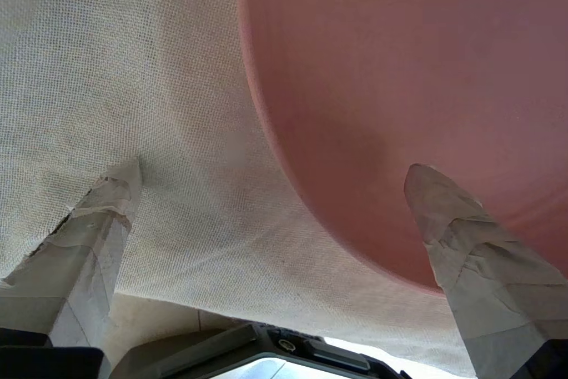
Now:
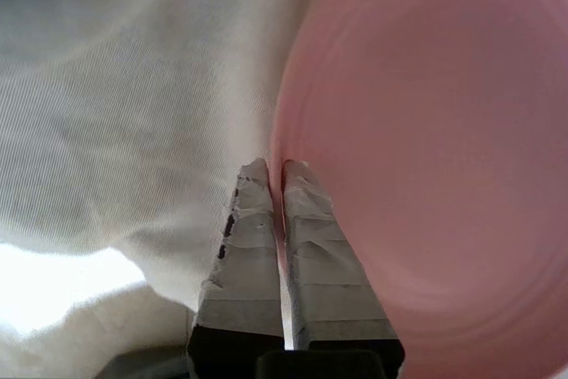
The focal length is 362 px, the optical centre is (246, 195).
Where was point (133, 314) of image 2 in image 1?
[142, 307]
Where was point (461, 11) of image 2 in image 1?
out of view
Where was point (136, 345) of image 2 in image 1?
[149, 336]
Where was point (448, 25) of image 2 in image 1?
out of view
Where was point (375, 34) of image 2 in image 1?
out of view
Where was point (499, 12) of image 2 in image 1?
out of view
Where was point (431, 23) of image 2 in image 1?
out of view
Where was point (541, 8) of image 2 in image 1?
out of view
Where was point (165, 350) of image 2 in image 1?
[177, 339]
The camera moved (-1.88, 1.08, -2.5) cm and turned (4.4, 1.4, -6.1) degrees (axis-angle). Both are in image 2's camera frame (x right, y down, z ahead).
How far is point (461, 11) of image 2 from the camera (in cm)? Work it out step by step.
Match in image 1: out of view, so can't triangulate
Depth ≈ 15.7 cm
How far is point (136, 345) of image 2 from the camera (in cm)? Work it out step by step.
Match in image 1: (149, 336)
Lens distortion: small
Without the rotation = (149, 336) rotated by (-4.4, -1.4, 6.1) degrees = (120, 358)
Parallax in x = 120 − 136 = -16 px
Pixels from centre = 120 − 246 = -126 px
Depth = (focal length × move right − pixels from centre × move ahead) / parallax = (362 × (-1.88) − (-126) × (-2.5)) / (-16) = (-680.56 − 315) / (-16) = -995.56 / (-16) = 62.2 cm
